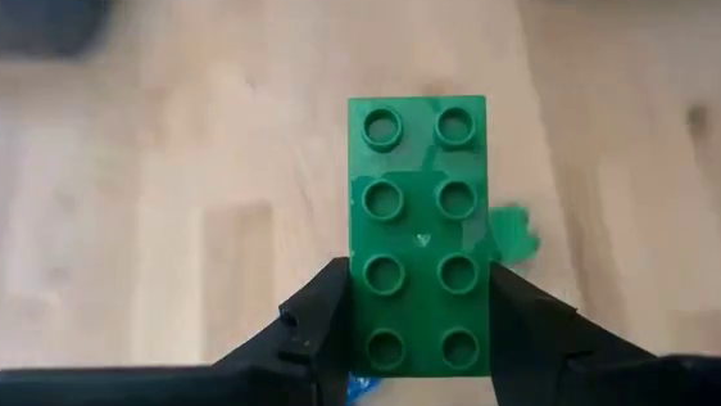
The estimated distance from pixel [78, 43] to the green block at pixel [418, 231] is 0.344 m.
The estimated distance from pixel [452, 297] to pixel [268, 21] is 0.293 m.
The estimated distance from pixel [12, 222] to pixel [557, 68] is 0.397 m.
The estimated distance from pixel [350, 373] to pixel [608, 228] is 0.224 m.
